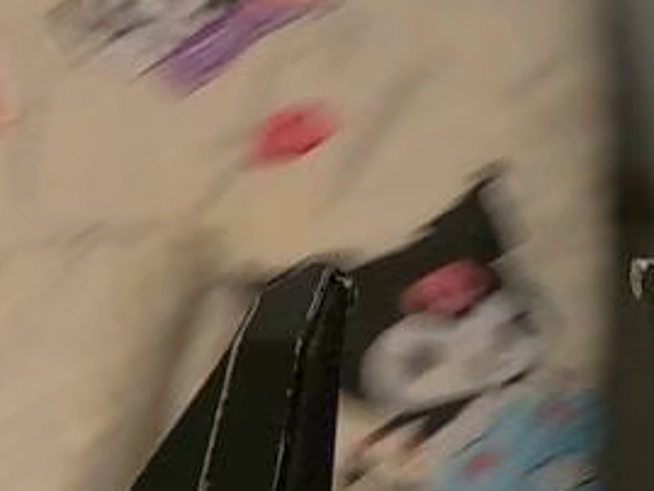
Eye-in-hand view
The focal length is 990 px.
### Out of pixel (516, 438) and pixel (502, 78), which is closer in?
Pixel (516, 438) is the nearer one.

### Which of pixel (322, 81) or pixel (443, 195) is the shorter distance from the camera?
It looks like pixel (443, 195) is nearer.

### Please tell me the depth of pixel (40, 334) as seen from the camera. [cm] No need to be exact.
Approximately 58 cm.

